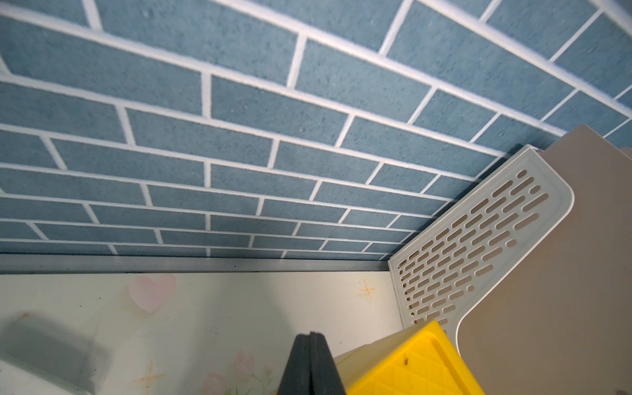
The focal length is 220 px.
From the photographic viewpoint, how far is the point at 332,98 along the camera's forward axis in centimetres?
19.5

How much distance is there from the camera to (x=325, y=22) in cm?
15.3

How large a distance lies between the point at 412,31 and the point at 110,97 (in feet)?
0.763

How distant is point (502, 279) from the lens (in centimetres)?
27.6

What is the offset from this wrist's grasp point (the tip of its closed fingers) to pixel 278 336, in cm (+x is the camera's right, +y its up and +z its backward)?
(-4.2, -10.9, -20.7)

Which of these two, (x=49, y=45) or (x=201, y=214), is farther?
(x=201, y=214)

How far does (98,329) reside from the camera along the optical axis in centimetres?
25.3

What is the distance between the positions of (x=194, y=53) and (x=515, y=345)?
0.421 metres

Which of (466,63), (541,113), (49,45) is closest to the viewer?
(49,45)

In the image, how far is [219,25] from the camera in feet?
0.481

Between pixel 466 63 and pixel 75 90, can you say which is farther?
pixel 466 63

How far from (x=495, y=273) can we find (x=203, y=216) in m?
0.372

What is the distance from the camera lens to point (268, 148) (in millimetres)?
224

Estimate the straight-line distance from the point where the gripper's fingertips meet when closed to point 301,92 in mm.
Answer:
172

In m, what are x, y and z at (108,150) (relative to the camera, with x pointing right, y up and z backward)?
(-0.182, 0.052, -0.200)

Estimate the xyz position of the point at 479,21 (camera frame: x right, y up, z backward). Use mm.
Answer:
(128, 134, -166)

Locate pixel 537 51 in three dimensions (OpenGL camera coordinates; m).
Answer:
(0.194, 0.128, -0.188)

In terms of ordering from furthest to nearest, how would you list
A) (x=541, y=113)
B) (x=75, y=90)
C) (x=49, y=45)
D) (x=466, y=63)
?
1. (x=541, y=113)
2. (x=466, y=63)
3. (x=75, y=90)
4. (x=49, y=45)

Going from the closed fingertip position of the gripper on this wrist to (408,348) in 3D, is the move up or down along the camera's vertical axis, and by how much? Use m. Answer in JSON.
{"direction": "down", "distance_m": 0.018}

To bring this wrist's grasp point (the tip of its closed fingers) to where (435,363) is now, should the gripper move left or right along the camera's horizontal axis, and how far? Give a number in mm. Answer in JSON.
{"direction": "right", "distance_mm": 69}

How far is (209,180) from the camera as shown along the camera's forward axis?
0.803 ft

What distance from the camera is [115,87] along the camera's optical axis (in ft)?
0.539

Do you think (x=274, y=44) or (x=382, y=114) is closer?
(x=274, y=44)

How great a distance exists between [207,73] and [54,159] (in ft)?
0.544

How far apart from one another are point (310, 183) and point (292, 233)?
0.107 metres

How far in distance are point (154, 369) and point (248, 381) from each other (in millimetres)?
105

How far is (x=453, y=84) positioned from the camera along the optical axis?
0.201m
